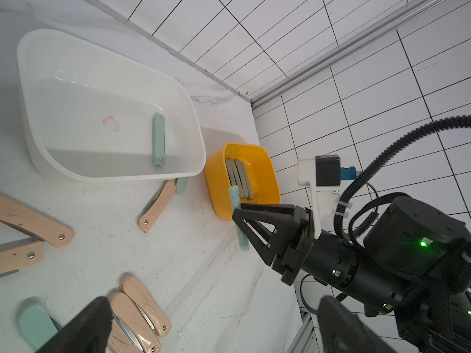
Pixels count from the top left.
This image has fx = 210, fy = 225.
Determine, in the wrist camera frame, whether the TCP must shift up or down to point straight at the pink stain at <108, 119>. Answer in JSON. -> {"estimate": "up"}
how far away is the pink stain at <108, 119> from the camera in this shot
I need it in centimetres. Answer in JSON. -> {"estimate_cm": 32.0}
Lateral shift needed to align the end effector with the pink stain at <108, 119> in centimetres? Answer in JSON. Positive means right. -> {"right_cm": -15.0}
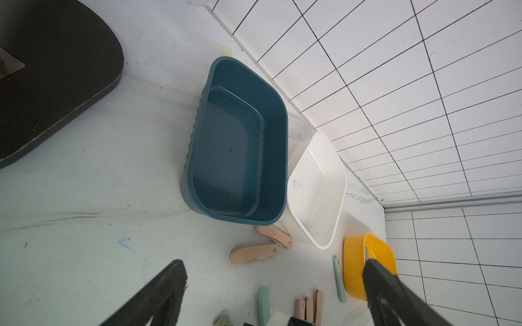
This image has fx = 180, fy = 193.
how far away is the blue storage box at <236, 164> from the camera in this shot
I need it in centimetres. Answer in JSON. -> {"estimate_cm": 33.3}
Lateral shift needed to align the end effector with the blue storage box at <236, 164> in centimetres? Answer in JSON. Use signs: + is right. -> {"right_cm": -6.0}
